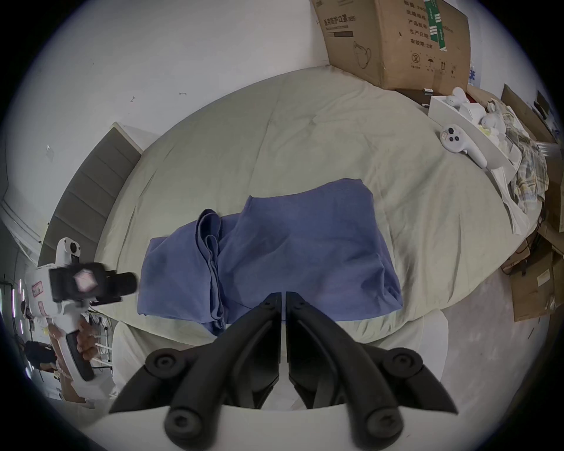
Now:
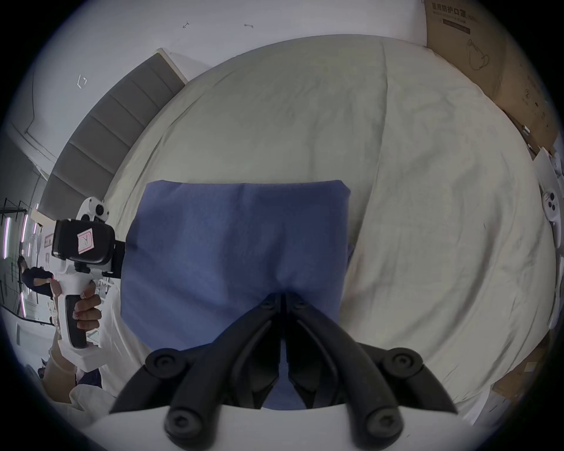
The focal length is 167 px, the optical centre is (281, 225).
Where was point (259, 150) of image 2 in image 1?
[195, 206]
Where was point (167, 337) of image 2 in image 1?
[162, 329]
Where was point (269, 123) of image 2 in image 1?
[199, 187]
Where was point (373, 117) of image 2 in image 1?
[252, 165]
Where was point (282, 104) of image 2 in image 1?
[205, 172]
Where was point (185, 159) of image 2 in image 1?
[156, 220]
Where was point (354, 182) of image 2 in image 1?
[237, 209]
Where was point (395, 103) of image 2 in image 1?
[268, 147]
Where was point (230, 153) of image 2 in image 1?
[181, 211]
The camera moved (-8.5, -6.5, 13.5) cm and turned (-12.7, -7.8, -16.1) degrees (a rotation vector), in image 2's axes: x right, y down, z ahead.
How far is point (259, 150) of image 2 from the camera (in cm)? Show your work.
Match in image 1: (195, 206)
Lens distortion: too large to triangulate
Estimated depth ~ 18.7 cm
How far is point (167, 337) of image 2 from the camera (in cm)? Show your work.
Match in image 1: (162, 329)
Lens distortion: too large to triangulate
Estimated depth ~ 14.4 cm
